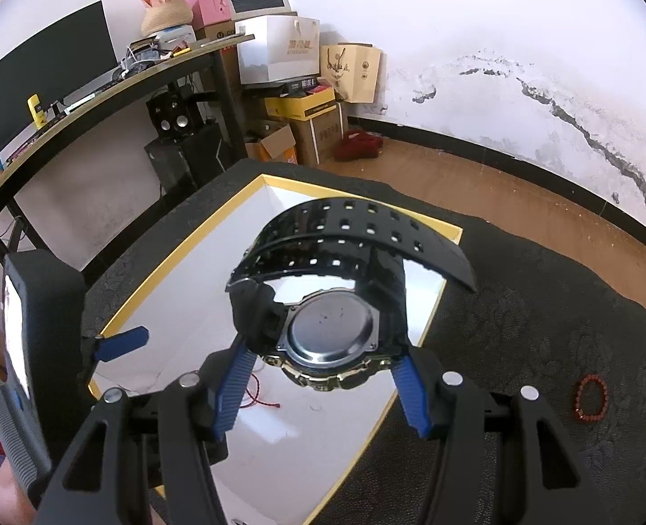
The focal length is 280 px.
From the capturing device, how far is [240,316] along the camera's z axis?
0.335 ft

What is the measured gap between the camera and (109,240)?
1059mm

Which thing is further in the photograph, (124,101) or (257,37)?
(257,37)

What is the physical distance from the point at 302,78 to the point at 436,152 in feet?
2.721

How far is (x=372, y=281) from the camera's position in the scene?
9.3cm

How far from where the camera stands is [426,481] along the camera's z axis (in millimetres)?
174

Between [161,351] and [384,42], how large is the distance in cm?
159.4

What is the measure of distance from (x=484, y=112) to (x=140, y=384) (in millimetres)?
1599

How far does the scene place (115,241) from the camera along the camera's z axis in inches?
42.60

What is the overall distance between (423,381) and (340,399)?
0.187 m

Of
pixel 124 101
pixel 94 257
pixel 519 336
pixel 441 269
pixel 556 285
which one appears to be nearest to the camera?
pixel 441 269

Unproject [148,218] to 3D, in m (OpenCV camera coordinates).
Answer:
(-0.902, -0.226, 1.197)

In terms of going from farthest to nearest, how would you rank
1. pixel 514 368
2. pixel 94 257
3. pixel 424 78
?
pixel 424 78
pixel 94 257
pixel 514 368

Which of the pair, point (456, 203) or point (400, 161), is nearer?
point (456, 203)

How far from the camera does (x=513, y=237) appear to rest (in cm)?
34.5

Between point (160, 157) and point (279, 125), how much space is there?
571 mm

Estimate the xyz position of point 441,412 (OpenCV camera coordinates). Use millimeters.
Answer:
(34, 43, 65)

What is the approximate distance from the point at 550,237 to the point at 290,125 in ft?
4.342

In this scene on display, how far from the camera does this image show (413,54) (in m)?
1.054

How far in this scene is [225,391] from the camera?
77 mm

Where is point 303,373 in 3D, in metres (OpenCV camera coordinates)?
(-0.007, 0.043, 0.100)

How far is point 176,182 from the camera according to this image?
1.051 metres

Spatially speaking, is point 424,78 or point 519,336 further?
point 424,78
